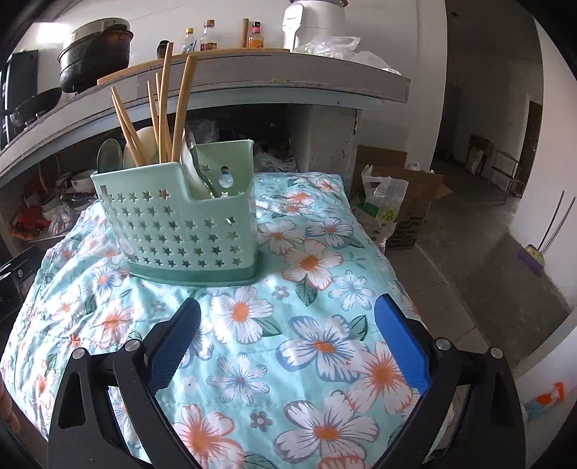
the depth at pixel x=331, y=256 (mm)? 256 mm
From the camera, how far is pixel x=403, y=130 (mm)? 1035 mm
Say the depth of pixel x=108, y=154. Give it in mm. 177 mm
Going by depth from the camera, is pixel x=276, y=237 the nearer one relative to pixel x=366, y=331? No
Check: pixel x=237, y=109 nearer than 900 mm to camera? Yes
What depth would a depth sensor at the camera report for pixel x=343, y=132 (mm)? 494 mm
